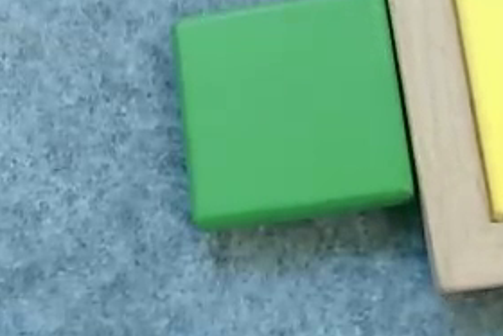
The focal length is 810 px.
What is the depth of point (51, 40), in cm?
14.0
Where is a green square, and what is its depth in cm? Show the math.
Position in the image: (291, 103)
Edge pixels: (182, 124), (397, 91)
Apparent size = √((397 − 182)² + (124 − 91)²) = 218 px
Physical size ≈ 3.3 cm
Depth = focal length × physical size / apparent size = 810 × 3.3 / 218 = 12.3 cm
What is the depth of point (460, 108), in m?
0.121
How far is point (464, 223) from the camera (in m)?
0.120
